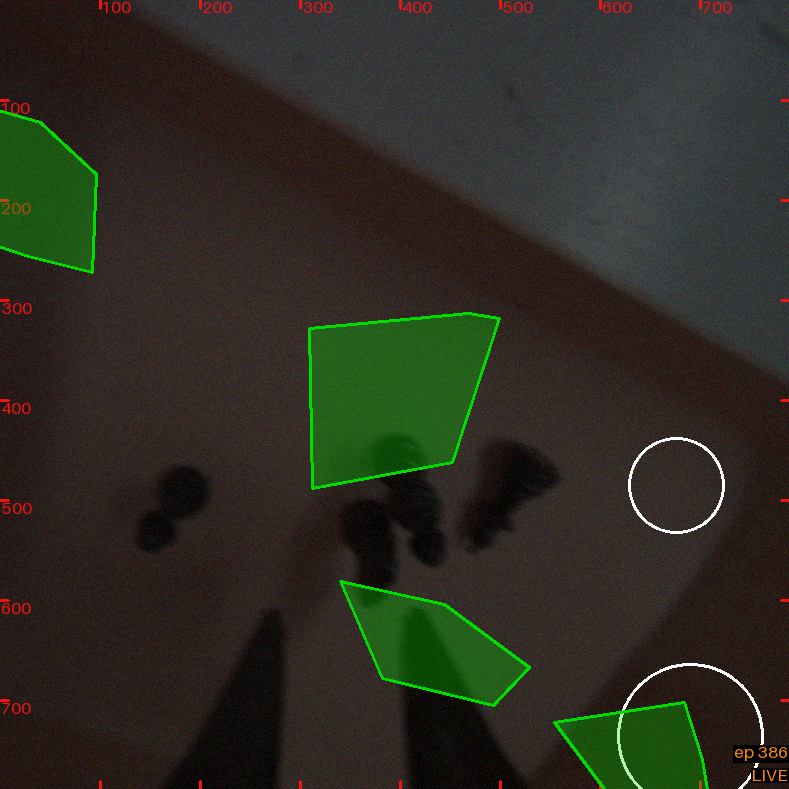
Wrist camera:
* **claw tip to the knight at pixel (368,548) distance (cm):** 2.2
